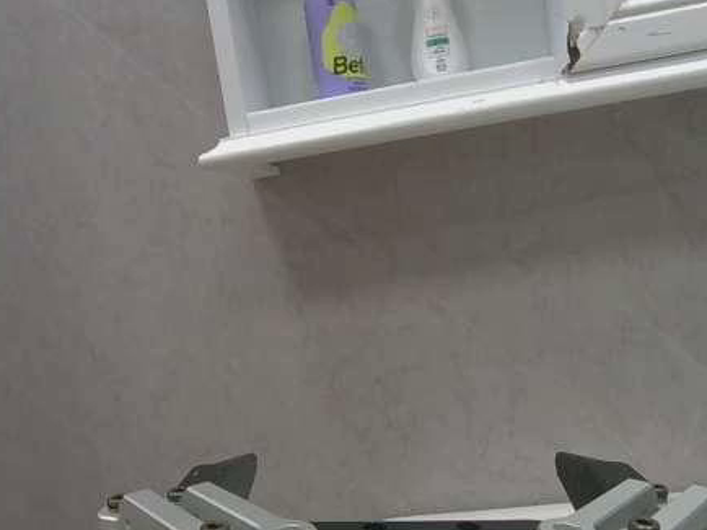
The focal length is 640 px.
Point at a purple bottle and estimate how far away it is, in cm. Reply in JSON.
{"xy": [341, 61], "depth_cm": 53.5}
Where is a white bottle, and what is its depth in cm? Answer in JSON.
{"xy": [439, 48], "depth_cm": 54.0}
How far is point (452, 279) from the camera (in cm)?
62.2
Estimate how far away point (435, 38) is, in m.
0.539
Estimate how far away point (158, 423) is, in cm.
68.9
